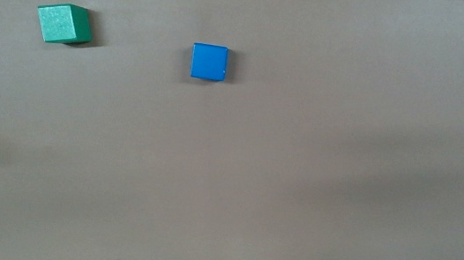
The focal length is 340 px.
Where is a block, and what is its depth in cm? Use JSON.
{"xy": [64, 22], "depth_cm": 48.9}
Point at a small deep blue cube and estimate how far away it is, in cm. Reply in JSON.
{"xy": [209, 57], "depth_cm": 49.9}
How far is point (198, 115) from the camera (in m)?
0.571
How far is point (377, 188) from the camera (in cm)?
60.3
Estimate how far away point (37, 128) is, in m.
0.574
